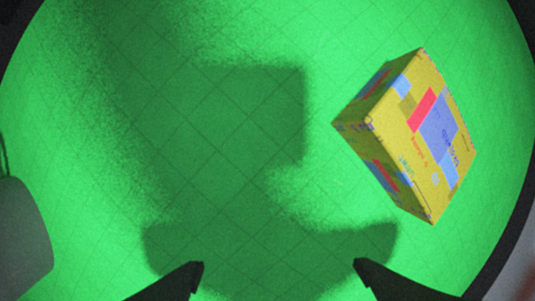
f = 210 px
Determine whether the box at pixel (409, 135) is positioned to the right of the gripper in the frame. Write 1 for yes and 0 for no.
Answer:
1
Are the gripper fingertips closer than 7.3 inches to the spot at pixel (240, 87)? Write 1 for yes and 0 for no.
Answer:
1
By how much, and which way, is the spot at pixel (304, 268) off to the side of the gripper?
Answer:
right: 0.6 inches
